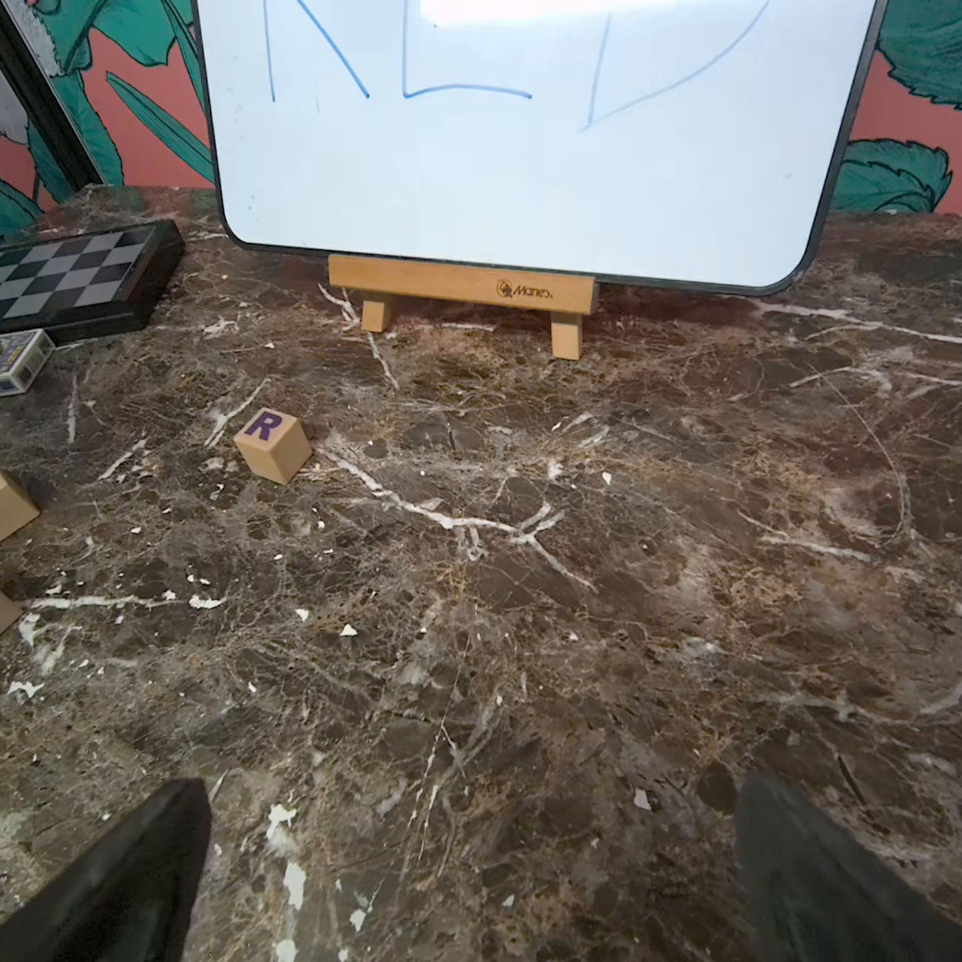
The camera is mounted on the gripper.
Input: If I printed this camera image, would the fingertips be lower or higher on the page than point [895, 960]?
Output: Higher
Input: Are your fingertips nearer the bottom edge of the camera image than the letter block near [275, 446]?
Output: Yes
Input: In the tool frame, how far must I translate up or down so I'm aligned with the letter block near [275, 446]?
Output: Down by 1.3 in
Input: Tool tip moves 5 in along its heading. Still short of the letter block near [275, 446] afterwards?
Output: Yes
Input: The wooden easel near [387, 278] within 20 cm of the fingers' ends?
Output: No
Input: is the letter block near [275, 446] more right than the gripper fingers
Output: No
